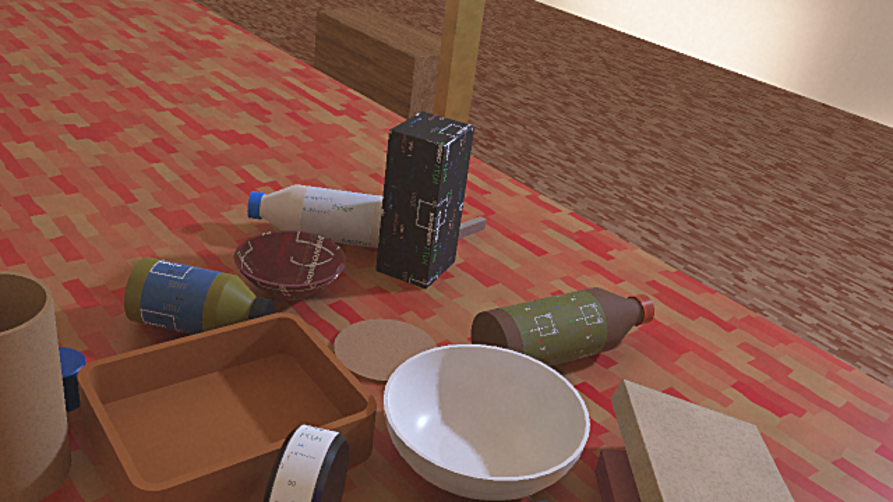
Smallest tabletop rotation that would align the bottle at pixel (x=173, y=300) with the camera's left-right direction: 11°
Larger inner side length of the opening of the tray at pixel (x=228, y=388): 17.1 cm
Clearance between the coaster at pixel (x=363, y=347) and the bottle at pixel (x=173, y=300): 6.0 cm
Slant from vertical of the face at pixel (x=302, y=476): 59°
